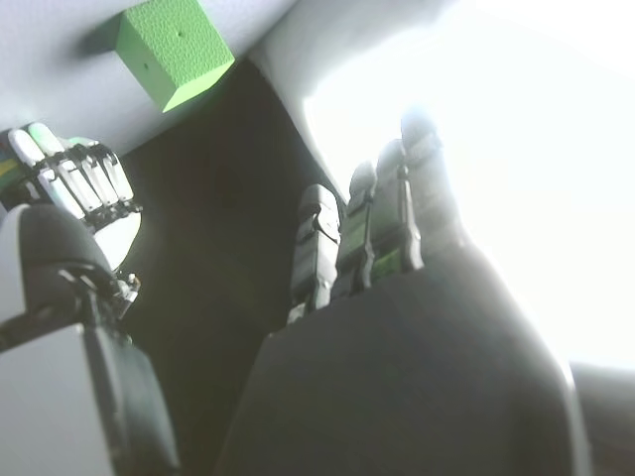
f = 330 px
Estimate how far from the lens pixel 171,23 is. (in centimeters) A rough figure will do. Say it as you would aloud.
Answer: Twenty-five centimetres.
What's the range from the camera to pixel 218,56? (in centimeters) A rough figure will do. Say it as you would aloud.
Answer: Twenty-seven centimetres.
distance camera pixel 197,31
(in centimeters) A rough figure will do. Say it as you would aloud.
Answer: Twenty-six centimetres.
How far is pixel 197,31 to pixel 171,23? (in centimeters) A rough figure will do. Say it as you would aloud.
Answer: Two centimetres.
